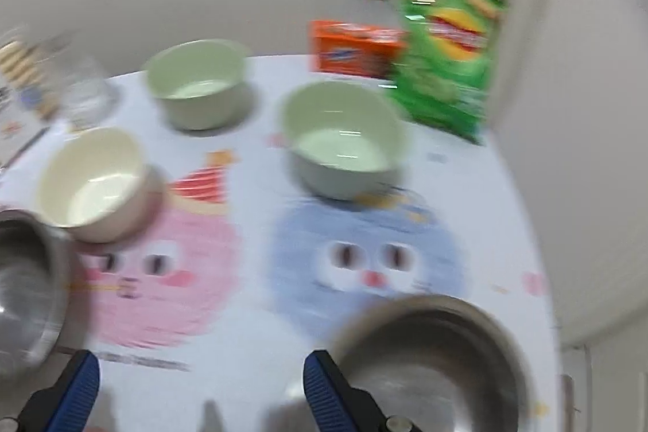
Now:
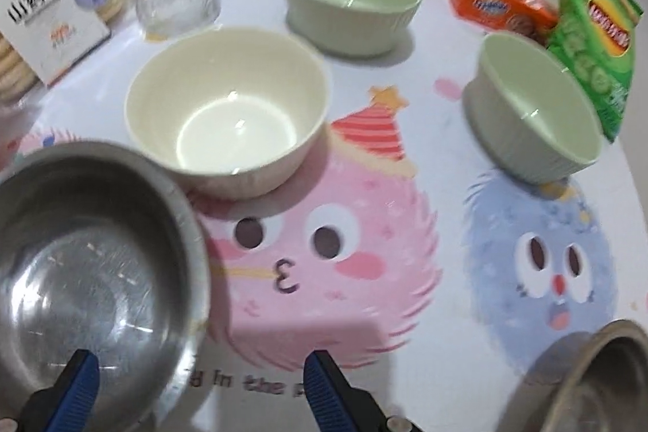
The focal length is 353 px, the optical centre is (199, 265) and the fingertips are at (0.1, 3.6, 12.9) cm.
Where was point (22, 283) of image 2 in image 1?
out of view
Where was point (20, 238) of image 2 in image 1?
out of view
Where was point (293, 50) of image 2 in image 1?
[133, 141]
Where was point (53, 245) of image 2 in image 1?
[0, 276]
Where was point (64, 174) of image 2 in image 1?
[5, 230]
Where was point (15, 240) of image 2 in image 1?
out of view
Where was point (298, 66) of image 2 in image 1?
[137, 151]
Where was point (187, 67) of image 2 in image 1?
[75, 159]
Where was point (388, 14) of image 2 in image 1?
[216, 94]
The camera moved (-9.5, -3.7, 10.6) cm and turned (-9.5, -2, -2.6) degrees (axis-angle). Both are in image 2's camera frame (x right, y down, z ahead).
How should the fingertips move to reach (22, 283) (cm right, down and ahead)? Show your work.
Same point in image 1: out of view, so can't triangulate
Estimated depth ≈ 20.9 cm
Right of the camera ≈ -11.5 cm
Down from the camera ≈ 1.2 cm
From the fingertips = (right, down, depth) - fingertips = (-11.5, 1.2, 20.9) - (0.1, 3.6, 12.9) = (-11.6, -2.4, 8.0) cm
Is that point where the fingertips would close? no
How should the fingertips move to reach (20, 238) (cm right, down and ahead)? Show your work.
Same point in image 1: out of view, so can't triangulate
Estimated depth ≈ 20.8 cm
Right of the camera ≈ -11.6 cm
Down from the camera ≈ -1.7 cm
From the fingertips = (right, down, depth) - fingertips = (-11.6, -1.7, 20.8) - (0.1, 3.6, 12.9) = (-11.7, -5.3, 7.9) cm
Is that point where the fingertips would close? no
